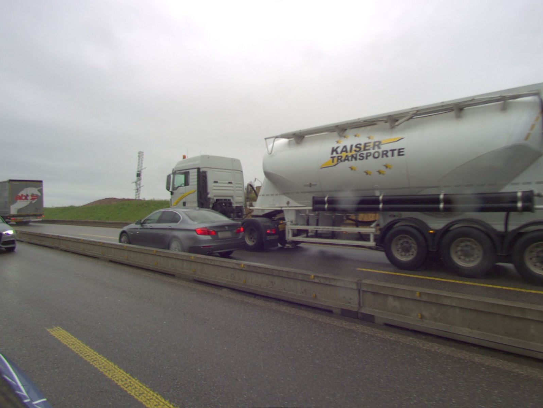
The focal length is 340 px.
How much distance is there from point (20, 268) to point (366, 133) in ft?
30.6

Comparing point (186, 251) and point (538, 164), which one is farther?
point (186, 251)

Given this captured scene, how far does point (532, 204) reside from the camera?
638 centimetres

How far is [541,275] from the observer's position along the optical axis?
20.2 feet

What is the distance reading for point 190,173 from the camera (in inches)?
521

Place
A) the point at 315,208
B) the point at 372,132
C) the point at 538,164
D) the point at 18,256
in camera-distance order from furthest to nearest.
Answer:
1. the point at 18,256
2. the point at 315,208
3. the point at 372,132
4. the point at 538,164

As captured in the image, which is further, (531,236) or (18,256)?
(18,256)

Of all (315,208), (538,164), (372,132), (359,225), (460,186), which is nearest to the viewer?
(538,164)

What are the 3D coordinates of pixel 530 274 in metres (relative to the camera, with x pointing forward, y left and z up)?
(6.23, -4.87, -1.28)

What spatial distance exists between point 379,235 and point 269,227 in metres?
3.83

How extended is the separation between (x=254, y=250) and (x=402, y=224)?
5.34 meters

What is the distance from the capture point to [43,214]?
31.2 meters

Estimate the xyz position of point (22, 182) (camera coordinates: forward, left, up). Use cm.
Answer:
(2998, 2160, 181)

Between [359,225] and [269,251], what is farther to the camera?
[359,225]

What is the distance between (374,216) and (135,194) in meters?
60.3

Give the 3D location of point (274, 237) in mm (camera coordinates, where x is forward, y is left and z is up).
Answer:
(7678, -78, -734)

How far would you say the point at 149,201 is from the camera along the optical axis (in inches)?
1671

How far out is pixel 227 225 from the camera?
787 cm

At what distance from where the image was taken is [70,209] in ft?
179

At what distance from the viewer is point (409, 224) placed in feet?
33.4

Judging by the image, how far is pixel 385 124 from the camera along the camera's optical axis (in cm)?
848

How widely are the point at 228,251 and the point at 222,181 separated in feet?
16.8

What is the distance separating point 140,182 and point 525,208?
6383 cm
